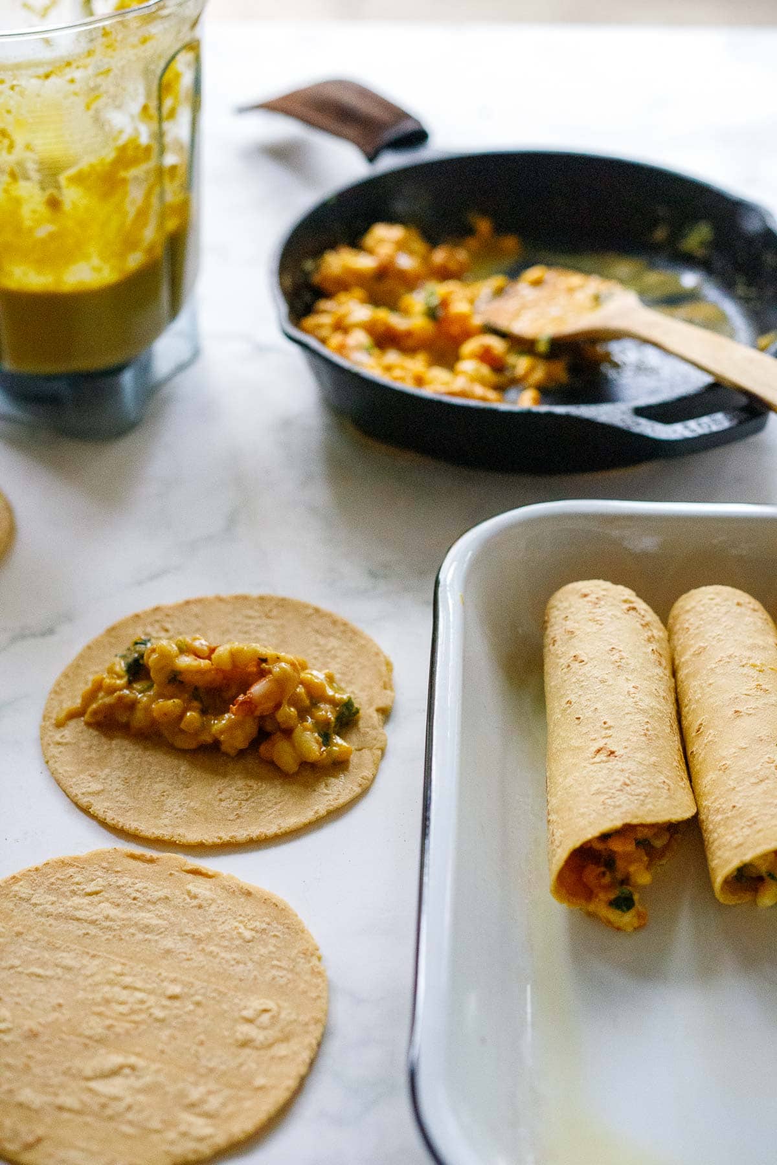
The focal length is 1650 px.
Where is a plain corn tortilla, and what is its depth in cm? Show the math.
Location: (212, 774)
Endpoints: (55, 777), (390, 683)
Size in pixels = √((390 − 55)² + (777 − 683)²) = 348 px
Physical size ≈ 13.7 cm
Depth = focal length × physical size / size in pixels = 1650 × 13.7 / 348 = 65.0 cm
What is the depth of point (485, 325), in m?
0.843
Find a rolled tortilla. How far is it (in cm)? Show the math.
Location: (610, 751)
Endpoints: (603, 582), (618, 929)
Size in pixels = √((618 − 603)² + (929 − 582)²) = 347 px
Physical size ≈ 12.6 cm
Depth = focal length × physical size / size in pixels = 1650 × 12.6 / 347 = 59.9 cm
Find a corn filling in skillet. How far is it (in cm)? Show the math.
Location: (430, 314)
Endpoints: (313, 270), (600, 361)
Size in pixels = √((600 − 313)² + (361 − 270)²) = 301 px
Physical size ≈ 15.3 cm
Depth = focal length × physical size / size in pixels = 1650 × 15.3 / 301 = 83.9 cm
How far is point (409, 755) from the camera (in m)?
0.660
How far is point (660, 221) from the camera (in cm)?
91.3
